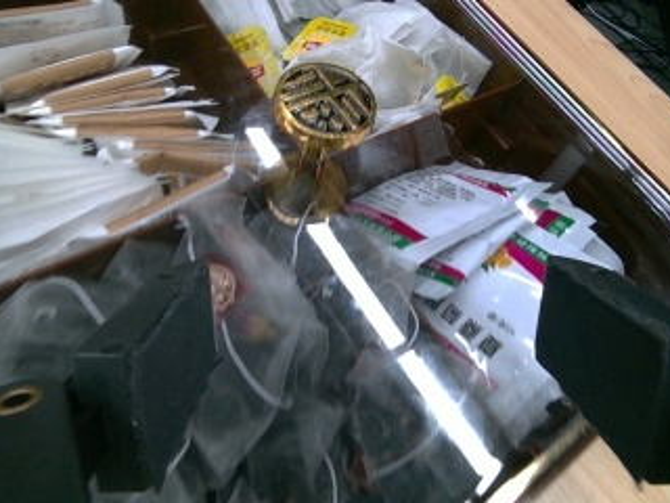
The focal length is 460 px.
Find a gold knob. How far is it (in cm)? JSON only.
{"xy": [325, 101], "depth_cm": 14.1}
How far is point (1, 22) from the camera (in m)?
0.172
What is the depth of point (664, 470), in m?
0.066
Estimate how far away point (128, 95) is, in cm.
18.5
